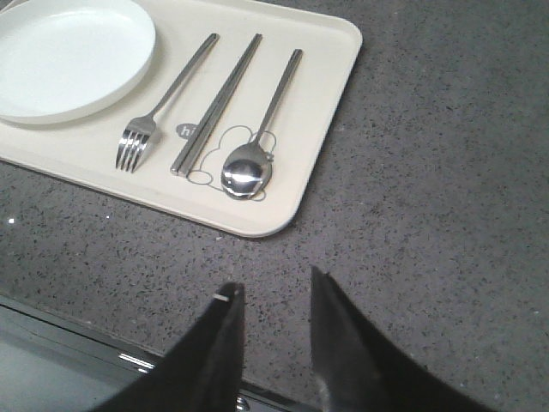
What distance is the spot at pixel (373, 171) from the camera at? Roughly 34.5 centimetres
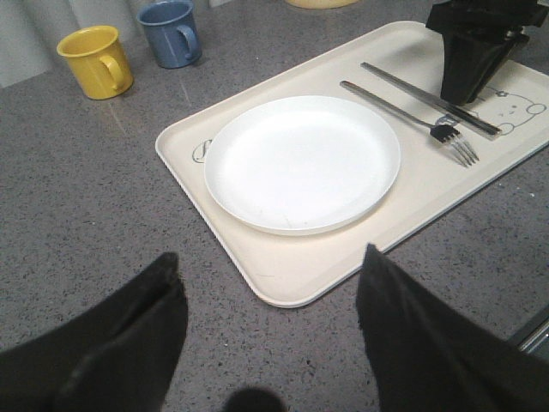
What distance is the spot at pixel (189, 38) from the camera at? Roughly 54.0 centimetres
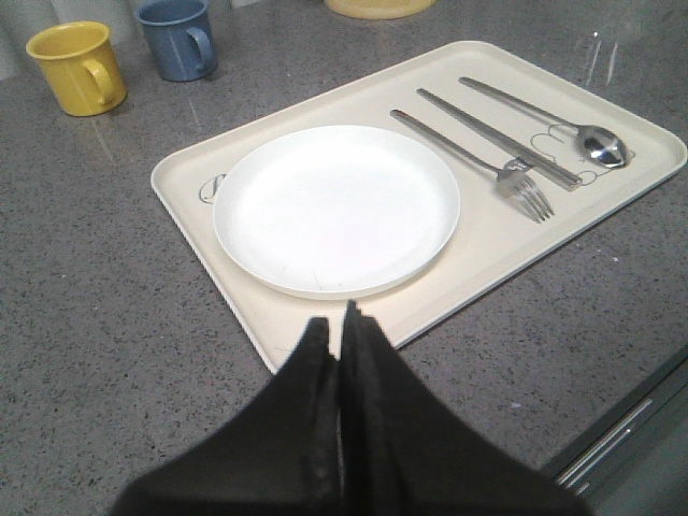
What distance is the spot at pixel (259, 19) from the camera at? Roughly 67.0 centimetres
